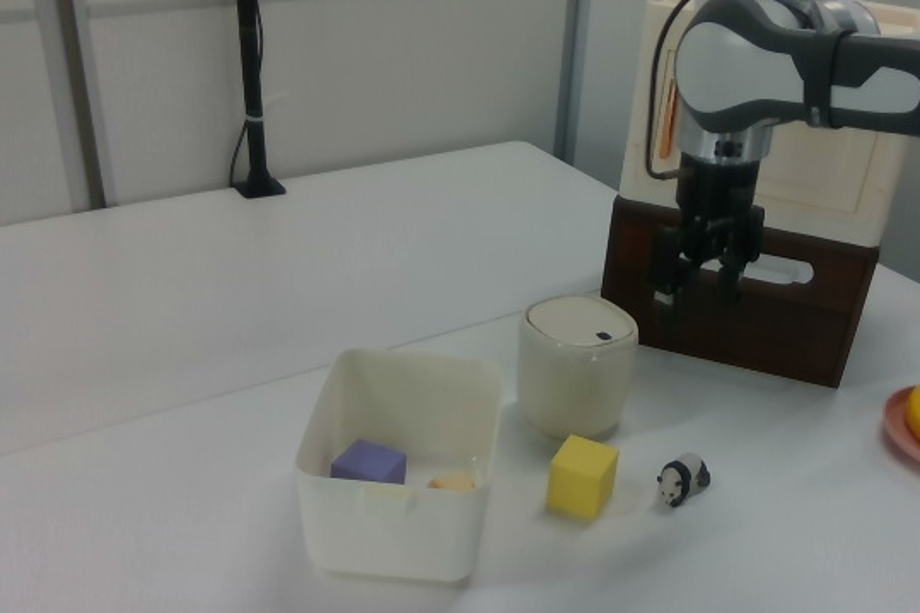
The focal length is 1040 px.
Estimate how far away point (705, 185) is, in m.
0.96
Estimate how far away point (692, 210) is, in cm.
97.6
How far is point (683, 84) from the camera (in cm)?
81.3
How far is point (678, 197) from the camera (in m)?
0.99
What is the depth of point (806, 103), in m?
0.74
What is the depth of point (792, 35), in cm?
74.3
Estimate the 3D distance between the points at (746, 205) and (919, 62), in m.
0.30
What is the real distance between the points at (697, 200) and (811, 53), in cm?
25.1
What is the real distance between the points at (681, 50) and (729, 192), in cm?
18.2
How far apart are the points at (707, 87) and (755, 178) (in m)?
0.19
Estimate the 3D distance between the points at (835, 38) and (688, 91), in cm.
12.8
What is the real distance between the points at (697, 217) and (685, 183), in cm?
3.4
